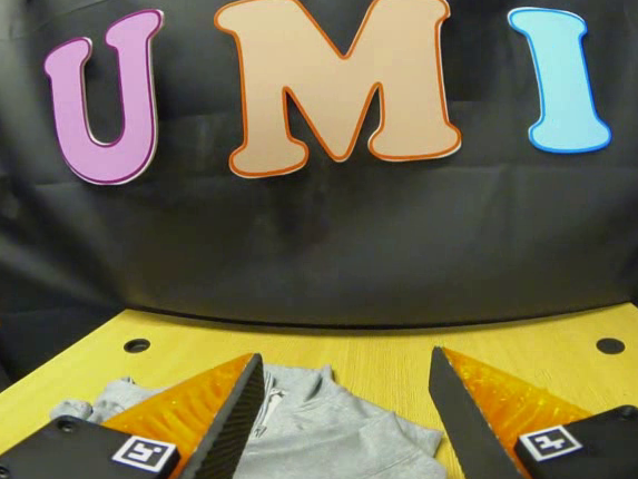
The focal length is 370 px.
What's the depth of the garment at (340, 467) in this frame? Estimated at 30.4 cm.
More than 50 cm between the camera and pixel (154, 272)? Yes.
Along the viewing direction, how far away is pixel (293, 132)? Close to 49.1 cm.
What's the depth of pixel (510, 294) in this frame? It's 55.2 cm away.
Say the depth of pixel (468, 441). That's 9.5 cm.
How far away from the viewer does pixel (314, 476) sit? That's 30.2 cm.
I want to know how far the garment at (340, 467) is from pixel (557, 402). I get 30.7 cm.
